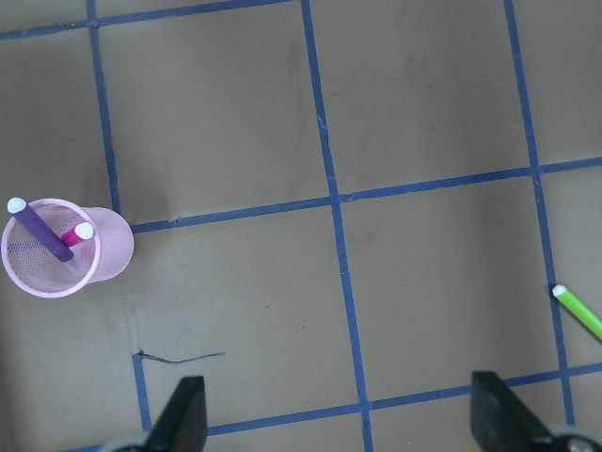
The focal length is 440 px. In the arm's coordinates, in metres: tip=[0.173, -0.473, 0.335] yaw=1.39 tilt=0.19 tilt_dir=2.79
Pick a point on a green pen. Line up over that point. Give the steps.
Green pen: pixel (561, 292)
Where the gripper would land: (305, 299)
Error right in the picture ≈ 0.292 m
Error up in the picture ≈ 0.002 m
Picture right, in the arm's axes = (cos(yaw), sin(yaw)) = (cos(1.39), sin(1.39)) = (0.180, 0.984)
Picture up, in the arm's axes = (-sin(yaw), cos(yaw)) = (-0.984, 0.180)
Move = error right × picture right + error up × picture up = 0.292 × (0.180, 0.984) + 0.002 × (-0.984, 0.180) = (0.051, 0.288) m
Goal = tip + move = (0.173, -0.473) + (0.051, 0.288) = (0.224, -0.185) m
Length of the move = √(0.051² + 0.288²) = 0.292 m
Lined up already (within 0.02 m)? 0.292 ≥ 0.02, so no
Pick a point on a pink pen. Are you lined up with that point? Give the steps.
Pink pen: pixel (82, 231)
Where the gripper would land: (305, 299)
Error right in the picture ≈ -0.196 m
Error up in the picture ≈ 0.074 m
Picture right, in the arm's axes = (cos(yaw), sin(yaw)) = (cos(1.39), sin(1.39)) = (0.180, 0.984)
Picture up, in the arm's axes = (-sin(yaw), cos(yaw)) = (-0.984, 0.180)
Move = error right × picture right + error up × picture up = -0.196 × (0.180, 0.984) + 0.074 × (-0.984, 0.180) = (-0.108, -0.180) m
Goal = tip + move = (0.173, -0.473) + (-0.108, -0.180) = (0.065, -0.653) m
Length of the move = √((-0.108)² + (-0.180)²) = 0.210 m
Lined up (within 0.02 m)? 0.210 ≥ 0.02, so no
